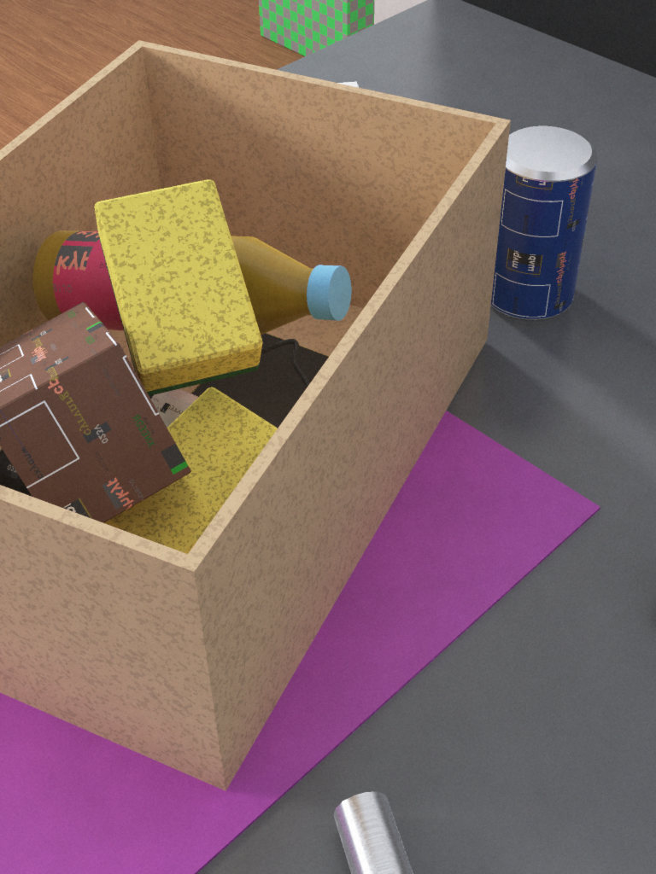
<question>depth of the can at (542, 222)
I need it in cm. Just the number.</question>
<answer>77.4</answer>
<question>From the camera's point of view, how much farther is the point at (276, 212) than the sponge at (178, 287)? I need it in cm. Just the number.</question>
<answer>22.7</answer>
<question>Verify: the point at (467, 200) has smaller depth from the camera than the point at (204, 534). Write 1 for yes and 0 for no.</question>
<answer>0</answer>
<question>Find the depth of the box at (82, 419). I need it in cm. Just the number.</question>
<answer>53.1</answer>
<question>Let me know the depth of the point at (189, 39). I need it in cm. Just the number.</question>
<answer>273.8</answer>
